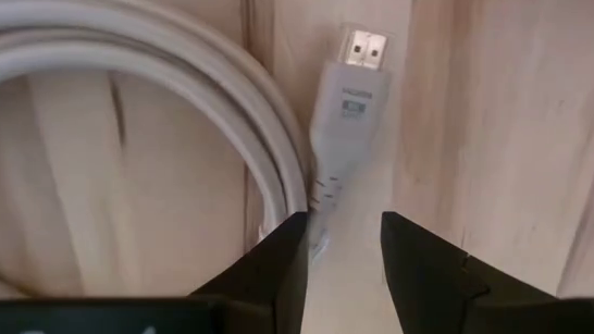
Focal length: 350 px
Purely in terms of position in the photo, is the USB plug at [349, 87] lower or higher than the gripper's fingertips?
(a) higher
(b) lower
a

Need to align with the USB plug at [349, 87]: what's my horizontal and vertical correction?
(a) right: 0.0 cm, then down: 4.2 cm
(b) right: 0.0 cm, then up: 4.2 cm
b

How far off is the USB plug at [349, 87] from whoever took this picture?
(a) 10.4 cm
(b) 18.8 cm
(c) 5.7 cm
a

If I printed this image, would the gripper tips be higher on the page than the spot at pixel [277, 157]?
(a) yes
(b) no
b

